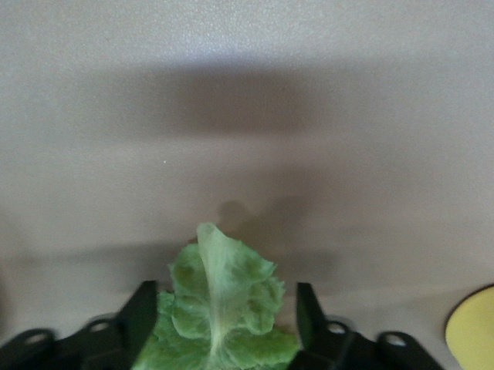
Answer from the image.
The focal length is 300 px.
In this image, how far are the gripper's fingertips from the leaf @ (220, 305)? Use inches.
0.6 in
